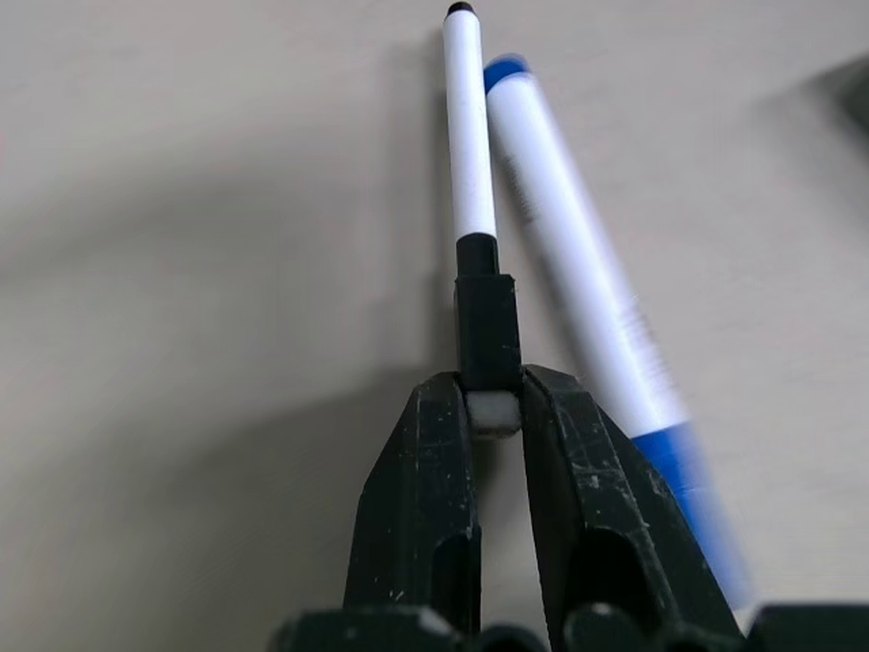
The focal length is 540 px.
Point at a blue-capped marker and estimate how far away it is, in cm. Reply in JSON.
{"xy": [585, 272], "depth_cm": 11.1}
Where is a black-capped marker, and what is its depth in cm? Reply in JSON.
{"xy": [469, 136], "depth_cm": 11.5}
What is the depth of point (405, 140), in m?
0.131
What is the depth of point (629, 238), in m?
0.120
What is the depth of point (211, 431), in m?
0.103
